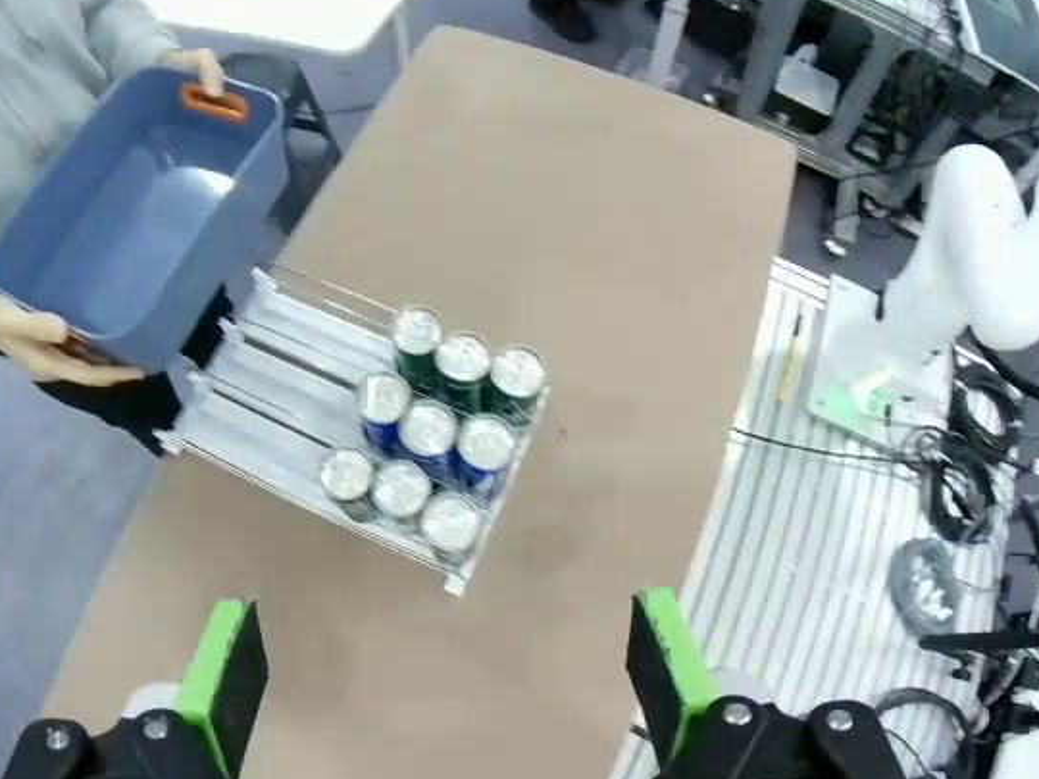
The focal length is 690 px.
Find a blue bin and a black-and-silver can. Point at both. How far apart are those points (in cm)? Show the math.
Blue bin: at (122, 243), depth ≈ 62.9 cm
Black-and-silver can: at (349, 472), depth ≈ 62.6 cm
Gap across the image ≈ 32.3 cm
Depth gap = 62.9 - 62.6 = 0.3 cm
Straight-line distance = √(gap across the image² + depth gap²) = √(32.3² + 0.3²) = 32.3 cm
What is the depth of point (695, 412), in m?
0.768
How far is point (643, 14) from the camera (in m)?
2.290
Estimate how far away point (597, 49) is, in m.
2.206
